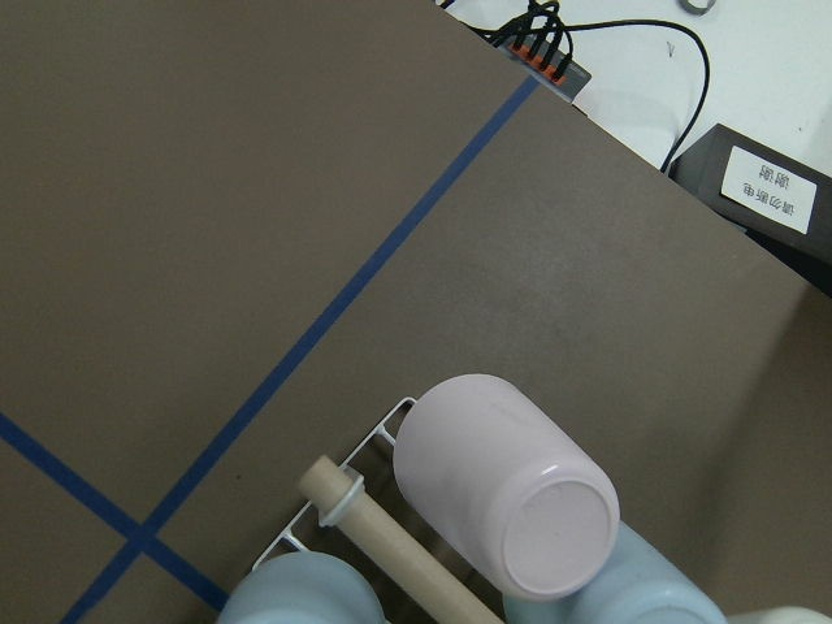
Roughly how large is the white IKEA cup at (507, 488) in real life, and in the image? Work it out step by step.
Physical span ≈ 9.8 cm
Endpoints: (418, 400), (593, 574)
Apparent span = sqrt((593 - 418)^2 + (574 - 400)^2) = 247 px
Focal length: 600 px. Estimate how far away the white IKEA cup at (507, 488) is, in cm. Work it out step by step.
Distance from the camera = focal length * physical span / apparent span = 600 * 9.8 / 247 = 23.8 cm
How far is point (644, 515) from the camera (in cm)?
37.9
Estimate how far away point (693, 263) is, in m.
0.426
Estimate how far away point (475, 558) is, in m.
0.229
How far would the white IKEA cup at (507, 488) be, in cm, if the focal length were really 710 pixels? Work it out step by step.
Distance from the camera = focal length * physical span / apparent span = 710 * 9.8 / 247 = 28.2 cm
